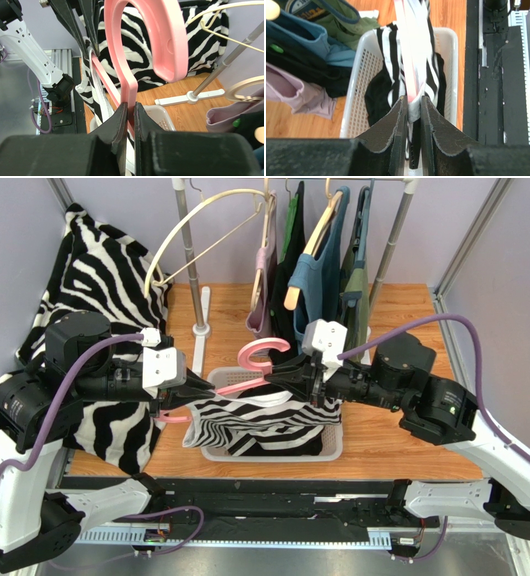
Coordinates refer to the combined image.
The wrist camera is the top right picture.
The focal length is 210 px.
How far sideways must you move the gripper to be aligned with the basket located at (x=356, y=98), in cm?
left 15.2 centimetres
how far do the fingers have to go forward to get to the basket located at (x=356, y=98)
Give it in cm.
22.2 centimetres
